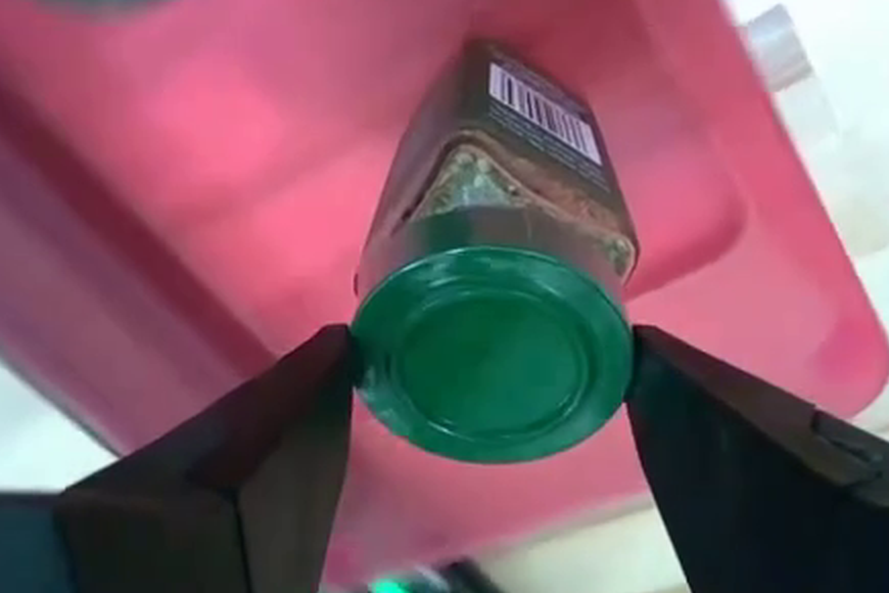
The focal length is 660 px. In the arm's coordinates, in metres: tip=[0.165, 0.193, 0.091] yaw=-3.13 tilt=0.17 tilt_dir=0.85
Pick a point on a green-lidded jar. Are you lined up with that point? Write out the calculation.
Green-lidded jar: at (491, 326)
Spot straight below the gripper: (492, 352)
Error right in the picture ~ -0.001 m
Error up in the picture ~ 0.010 m
Picture right, in the arm's axes = (cos(yaw), sin(yaw)) = (cos(-3.13), sin(-3.13)) = (-1.000, -0.012)
Picture up, in the arm's axes = (-sin(yaw), cos(yaw)) = (0.012, -1.000)
Move = error right * picture right + error up * picture up = -0.001 * (-1.000, -0.012) + 0.010 * (0.012, -1.000) = (0.001, -0.010) m
Target = tip + move = (0.165, 0.193) + (0.001, -0.010) = (0.166, 0.183) m
Length of the move = sqrt(0.001**2 + (-0.010)**2) = 0.010 m
Lined up (within 0.02 m)? 0.010 < 0.02, so yes
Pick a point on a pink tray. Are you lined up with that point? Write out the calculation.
Pink tray: at (223, 95)
Spot straight below the gripper: (492, 352)
Error right in the picture ~ -0.084 m
Error up in the picture ~ 0.015 m
Picture right, in the arm's axes = (cos(yaw), sin(yaw)) = (cos(-3.13), sin(-3.13)) = (-1.000, -0.012)
Picture up, in the arm's axes = (-sin(yaw), cos(yaw)) = (0.012, -1.000)
Move = error right * picture right + error up * picture up = -0.084 * (-1.000, -0.012) + 0.015 * (0.012, -1.000) = (0.084, -0.014) m
Target = tip + move = (0.165, 0.193) + (0.084, -0.014) = (0.249, 0.179) m
Length of the move = sqrt(0.084**2 + (-0.014)**2) = 0.085 m
Lined up (within 0.02 m)? 0.085 >= 0.02, so no
